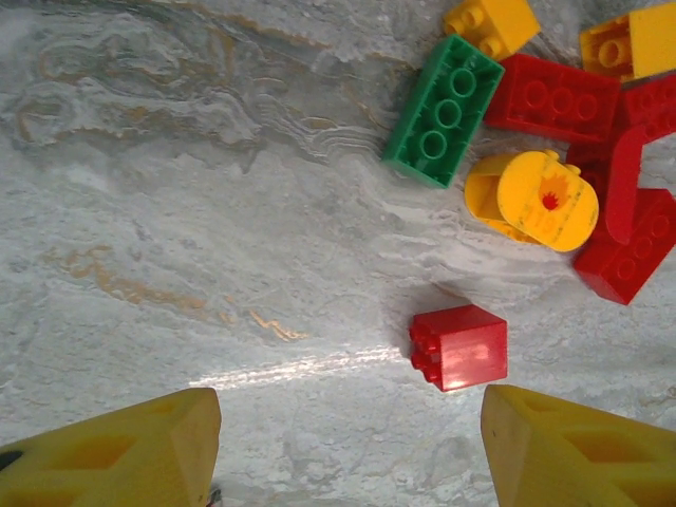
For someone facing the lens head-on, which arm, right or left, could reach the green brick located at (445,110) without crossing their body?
left
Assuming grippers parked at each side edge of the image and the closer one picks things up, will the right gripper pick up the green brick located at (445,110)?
yes
